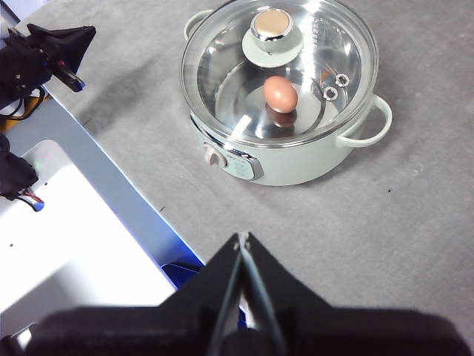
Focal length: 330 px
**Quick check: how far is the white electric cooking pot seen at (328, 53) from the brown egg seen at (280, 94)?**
9.0 centimetres

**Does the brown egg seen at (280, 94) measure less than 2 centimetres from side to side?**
no

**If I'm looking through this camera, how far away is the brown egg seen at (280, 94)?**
45.8 centimetres

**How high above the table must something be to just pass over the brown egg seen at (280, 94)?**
8.5 centimetres

